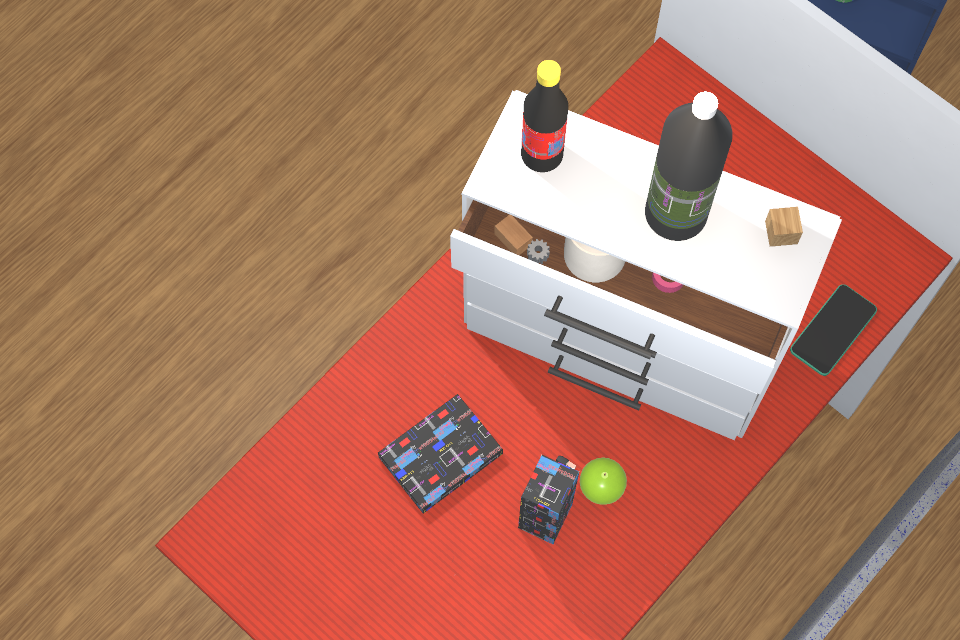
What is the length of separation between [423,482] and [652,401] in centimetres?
39.7

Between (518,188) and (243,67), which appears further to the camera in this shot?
(243,67)

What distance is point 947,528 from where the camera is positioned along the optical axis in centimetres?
349.4

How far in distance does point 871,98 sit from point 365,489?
1.028 metres

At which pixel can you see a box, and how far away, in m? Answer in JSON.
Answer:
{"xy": [547, 499], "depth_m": 2.415}

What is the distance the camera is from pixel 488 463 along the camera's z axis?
2.625m

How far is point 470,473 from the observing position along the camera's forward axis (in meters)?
2.599

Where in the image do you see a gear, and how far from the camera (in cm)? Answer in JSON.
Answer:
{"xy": [540, 248], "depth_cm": 234.9}

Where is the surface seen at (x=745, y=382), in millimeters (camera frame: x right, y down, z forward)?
(372, 88, 2264)

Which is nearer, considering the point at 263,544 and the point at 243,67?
the point at 263,544

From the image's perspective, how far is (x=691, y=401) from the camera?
8.420 feet

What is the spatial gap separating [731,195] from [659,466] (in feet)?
1.833

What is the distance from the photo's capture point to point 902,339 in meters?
3.122

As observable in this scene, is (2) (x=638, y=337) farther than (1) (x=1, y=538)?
No

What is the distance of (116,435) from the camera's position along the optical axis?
11.703 feet

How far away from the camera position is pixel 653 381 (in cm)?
256.0

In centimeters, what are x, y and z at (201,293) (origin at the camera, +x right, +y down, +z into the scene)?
(-63.6, -6.1, 369.1)

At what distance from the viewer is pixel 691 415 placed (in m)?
2.622

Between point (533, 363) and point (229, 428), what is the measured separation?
3.608 feet
